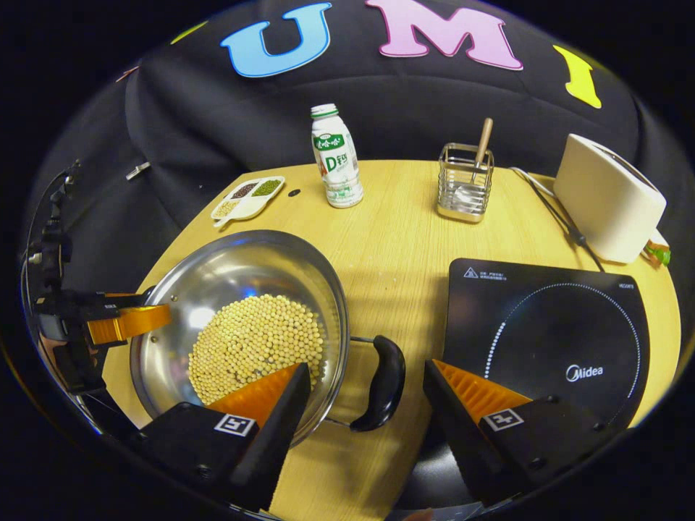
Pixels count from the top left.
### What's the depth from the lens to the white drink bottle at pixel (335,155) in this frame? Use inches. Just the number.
12.7

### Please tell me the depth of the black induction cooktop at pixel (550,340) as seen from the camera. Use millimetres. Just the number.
129

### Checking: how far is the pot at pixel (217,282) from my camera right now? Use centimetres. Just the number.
27.3

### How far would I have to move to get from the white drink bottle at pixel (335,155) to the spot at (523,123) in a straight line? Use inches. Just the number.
22.7

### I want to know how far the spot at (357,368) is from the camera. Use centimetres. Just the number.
20.7

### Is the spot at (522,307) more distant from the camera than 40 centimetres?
no

